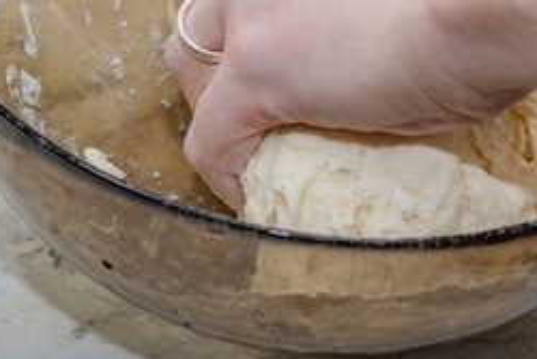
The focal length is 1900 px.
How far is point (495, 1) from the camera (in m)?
0.449
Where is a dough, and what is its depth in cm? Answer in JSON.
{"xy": [402, 168], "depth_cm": 56.1}
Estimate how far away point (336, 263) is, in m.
0.487
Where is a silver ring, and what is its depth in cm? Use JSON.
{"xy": [187, 37], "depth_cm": 57.8}
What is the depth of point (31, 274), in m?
0.605
